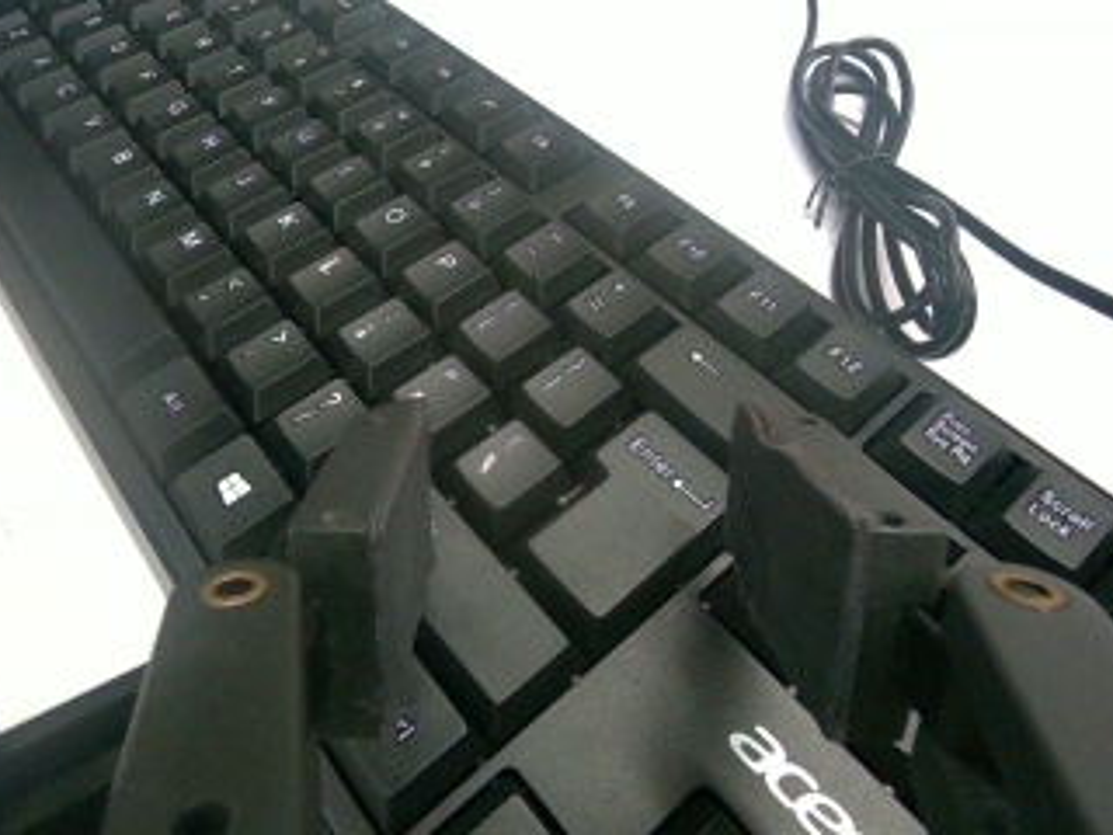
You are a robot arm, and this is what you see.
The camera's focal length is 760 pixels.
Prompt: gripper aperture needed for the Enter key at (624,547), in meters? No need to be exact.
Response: 0.02 meters

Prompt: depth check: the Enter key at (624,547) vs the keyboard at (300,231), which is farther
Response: the keyboard

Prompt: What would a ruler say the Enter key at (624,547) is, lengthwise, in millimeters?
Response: 34 millimeters

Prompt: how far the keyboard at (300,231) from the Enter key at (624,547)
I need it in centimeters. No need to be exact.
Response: 10 centimeters

